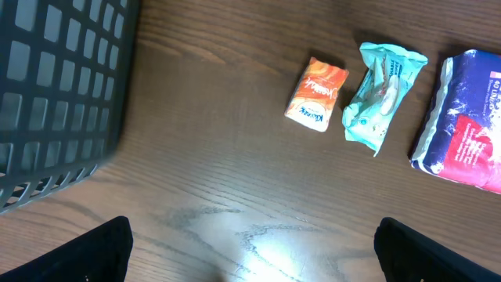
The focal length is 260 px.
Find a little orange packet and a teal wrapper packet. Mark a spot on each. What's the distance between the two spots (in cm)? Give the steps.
Little orange packet: pixel (310, 108), depth ~ 28.6 cm
Teal wrapper packet: pixel (394, 63), depth ~ 27.1 cm
Gap across the image ~ 9.8 cm
Depth gap = 28.6 - 27.1 = 1.5 cm
Distance = sqrt(gap across the image**2 + depth gap**2) = sqrt(9.8**2 + 1.5**2) = 9.9 cm
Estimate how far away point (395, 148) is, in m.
0.31
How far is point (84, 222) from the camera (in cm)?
35.3
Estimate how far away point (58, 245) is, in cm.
35.8
